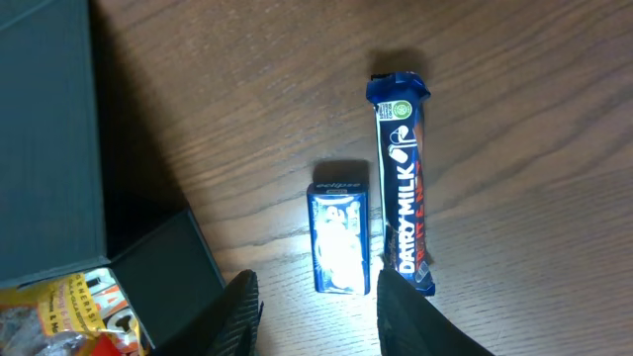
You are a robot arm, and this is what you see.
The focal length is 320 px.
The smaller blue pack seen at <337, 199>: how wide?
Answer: 1.5 inches
